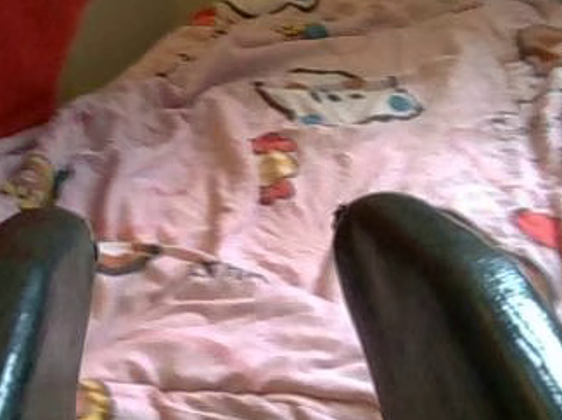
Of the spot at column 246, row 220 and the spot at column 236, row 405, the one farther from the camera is the spot at column 246, row 220.
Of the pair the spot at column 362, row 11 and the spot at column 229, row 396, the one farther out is the spot at column 362, row 11.
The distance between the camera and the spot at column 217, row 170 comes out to 771mm.
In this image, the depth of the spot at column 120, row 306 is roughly 534mm.
